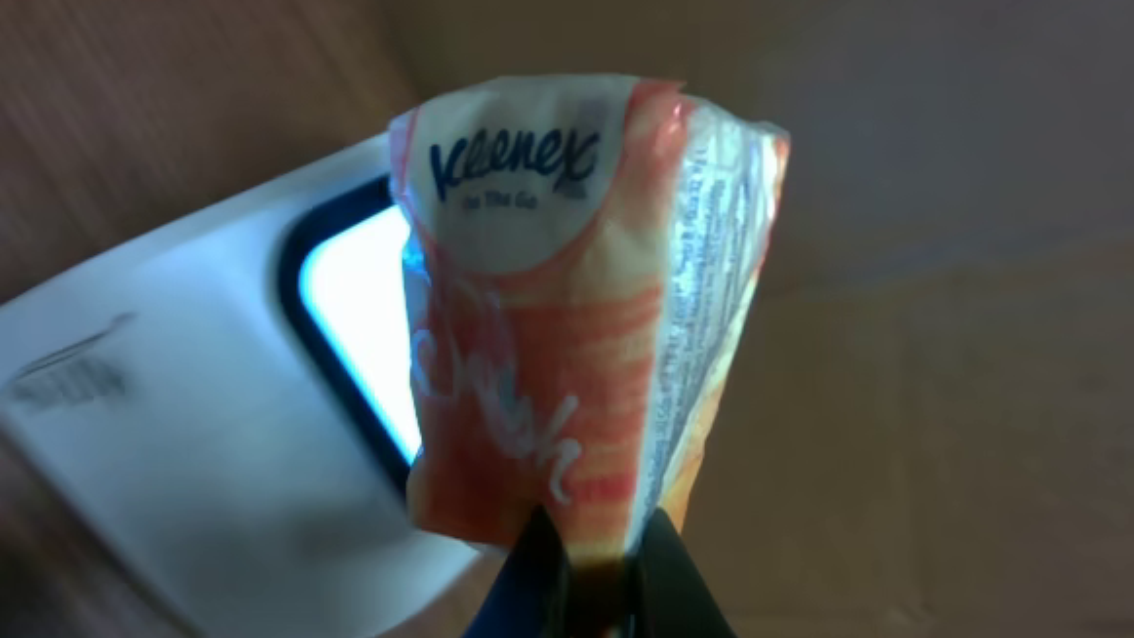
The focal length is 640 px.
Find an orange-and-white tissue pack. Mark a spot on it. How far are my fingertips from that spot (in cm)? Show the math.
Where the fingertips would meet: pixel (617, 540), depth ≈ 9.5 cm
Orange-and-white tissue pack: pixel (588, 186), depth ≈ 7.5 cm
Ahead = object depth - fingertip depth = 7.5 - 9.5 = -2.0 cm
Right of the fingertips ≈ -0.3 cm
Down from the fingertips ≈ -4.9 cm
Straight-line distance = √(ahead² + right² + down²) = √((-2.0)² + (-0.3)² + (-4.9)²) = 5.3 cm
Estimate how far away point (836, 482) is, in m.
0.24
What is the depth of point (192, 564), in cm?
12.7
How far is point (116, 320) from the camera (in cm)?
10.3
